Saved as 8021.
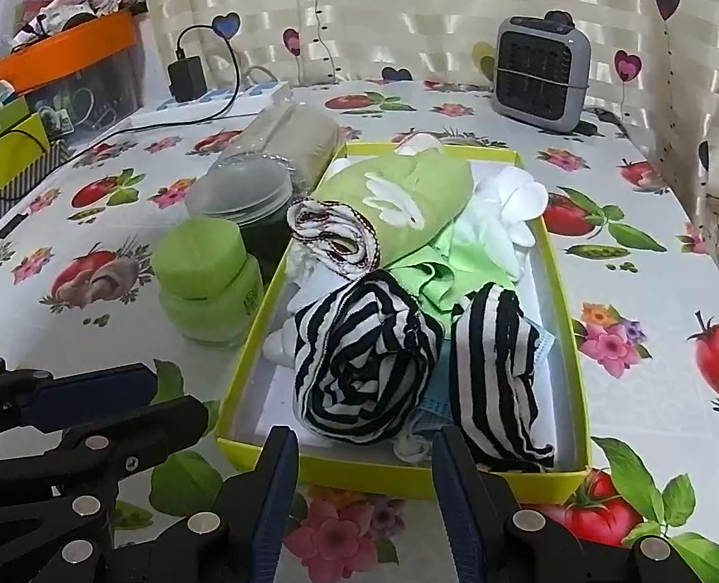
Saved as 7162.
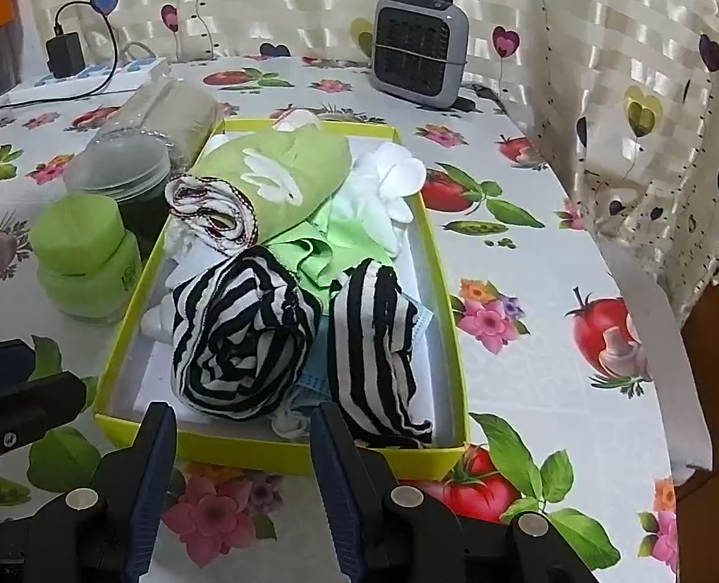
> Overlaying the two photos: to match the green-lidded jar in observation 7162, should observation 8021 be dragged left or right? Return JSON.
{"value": "left"}
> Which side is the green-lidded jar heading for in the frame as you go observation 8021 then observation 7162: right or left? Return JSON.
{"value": "left"}
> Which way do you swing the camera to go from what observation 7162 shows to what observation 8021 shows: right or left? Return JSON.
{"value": "left"}
